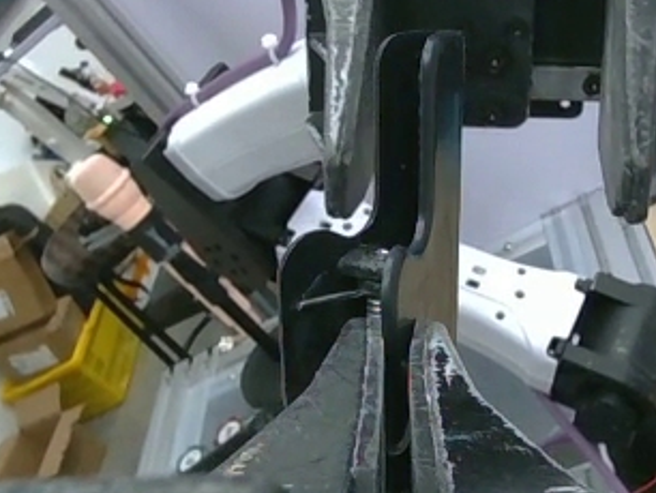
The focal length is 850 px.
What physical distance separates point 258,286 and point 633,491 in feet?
0.96

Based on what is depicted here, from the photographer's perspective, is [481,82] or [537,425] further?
[537,425]

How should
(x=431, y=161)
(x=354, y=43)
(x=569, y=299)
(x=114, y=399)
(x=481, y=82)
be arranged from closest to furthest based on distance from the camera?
(x=431, y=161), (x=354, y=43), (x=481, y=82), (x=569, y=299), (x=114, y=399)

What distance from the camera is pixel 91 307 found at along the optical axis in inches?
110.29

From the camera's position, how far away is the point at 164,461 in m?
0.92

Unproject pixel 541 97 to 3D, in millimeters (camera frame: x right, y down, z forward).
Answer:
(59, -41, 228)

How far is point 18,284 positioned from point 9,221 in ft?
0.71

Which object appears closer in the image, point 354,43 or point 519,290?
point 354,43

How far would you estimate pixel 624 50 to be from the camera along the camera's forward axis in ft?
0.53

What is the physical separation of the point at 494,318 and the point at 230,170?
0.596 ft

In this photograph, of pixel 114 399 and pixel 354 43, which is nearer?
pixel 354 43

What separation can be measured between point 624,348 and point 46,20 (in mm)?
825

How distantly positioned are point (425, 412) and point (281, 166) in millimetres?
400

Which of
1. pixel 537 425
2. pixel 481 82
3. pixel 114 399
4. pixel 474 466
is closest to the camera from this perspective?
pixel 474 466

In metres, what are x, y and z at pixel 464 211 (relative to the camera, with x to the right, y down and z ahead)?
(0.135, -0.035, 0.821)

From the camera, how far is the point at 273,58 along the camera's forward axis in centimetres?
43.7

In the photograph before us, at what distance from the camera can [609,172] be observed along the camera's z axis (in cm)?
16.5

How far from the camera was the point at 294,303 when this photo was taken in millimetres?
150

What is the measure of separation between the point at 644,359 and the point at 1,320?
2472 millimetres

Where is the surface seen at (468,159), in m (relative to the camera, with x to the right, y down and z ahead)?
(0.133, -0.082, 0.785)

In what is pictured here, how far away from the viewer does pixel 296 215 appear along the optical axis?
0.56 metres

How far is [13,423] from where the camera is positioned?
271.4 centimetres

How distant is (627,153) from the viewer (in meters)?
0.15
